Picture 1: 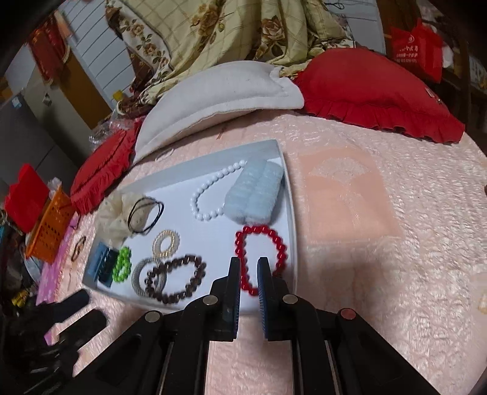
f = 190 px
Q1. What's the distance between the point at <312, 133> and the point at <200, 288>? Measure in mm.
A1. 260 mm

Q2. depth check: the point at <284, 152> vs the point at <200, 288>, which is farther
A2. the point at <284, 152>

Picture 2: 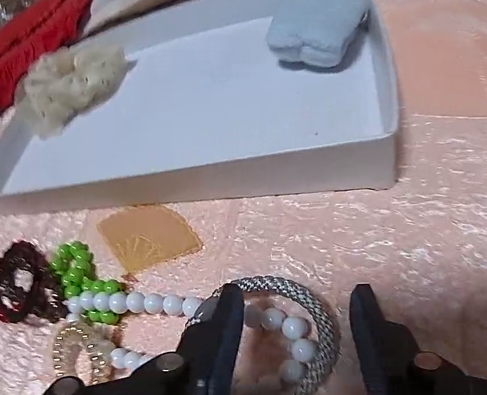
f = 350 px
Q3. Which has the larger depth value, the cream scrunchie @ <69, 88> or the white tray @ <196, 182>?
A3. the cream scrunchie

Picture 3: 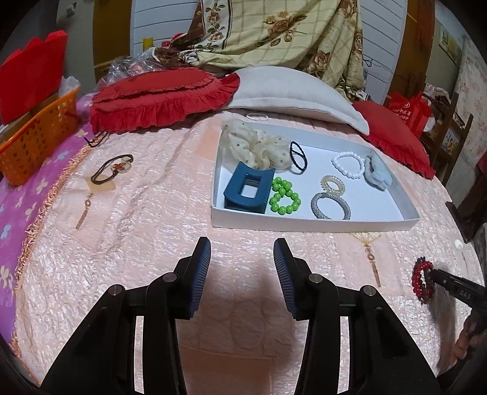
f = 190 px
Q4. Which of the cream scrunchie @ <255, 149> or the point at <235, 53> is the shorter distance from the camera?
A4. the cream scrunchie @ <255, 149>

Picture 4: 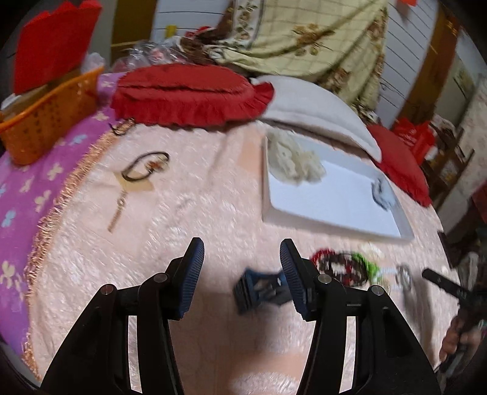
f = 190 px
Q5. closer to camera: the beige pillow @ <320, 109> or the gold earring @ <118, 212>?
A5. the gold earring

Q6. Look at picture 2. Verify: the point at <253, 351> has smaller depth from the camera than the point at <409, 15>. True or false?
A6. true

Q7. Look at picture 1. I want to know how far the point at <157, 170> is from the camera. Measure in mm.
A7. 361 mm

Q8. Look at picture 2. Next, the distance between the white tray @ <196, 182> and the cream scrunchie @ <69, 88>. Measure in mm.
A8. 195 mm

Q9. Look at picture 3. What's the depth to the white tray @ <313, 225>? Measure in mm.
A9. 198 mm

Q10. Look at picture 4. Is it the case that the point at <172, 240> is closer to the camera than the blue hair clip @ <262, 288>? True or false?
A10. false

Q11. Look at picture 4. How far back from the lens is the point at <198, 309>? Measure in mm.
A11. 151 mm

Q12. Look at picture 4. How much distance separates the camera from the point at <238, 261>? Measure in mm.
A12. 195 mm

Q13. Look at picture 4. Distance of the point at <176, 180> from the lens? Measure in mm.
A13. 248 mm

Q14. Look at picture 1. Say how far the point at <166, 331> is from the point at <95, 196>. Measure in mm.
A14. 473 mm

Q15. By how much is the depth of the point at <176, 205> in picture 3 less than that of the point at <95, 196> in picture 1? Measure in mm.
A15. 152 mm

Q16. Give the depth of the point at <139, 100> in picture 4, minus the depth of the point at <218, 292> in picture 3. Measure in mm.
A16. 146 mm

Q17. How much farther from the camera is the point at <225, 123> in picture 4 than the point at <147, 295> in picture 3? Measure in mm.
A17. 312 mm

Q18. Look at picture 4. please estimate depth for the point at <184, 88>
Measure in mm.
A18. 303 mm

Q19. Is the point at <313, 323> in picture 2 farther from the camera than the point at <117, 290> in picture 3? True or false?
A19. true

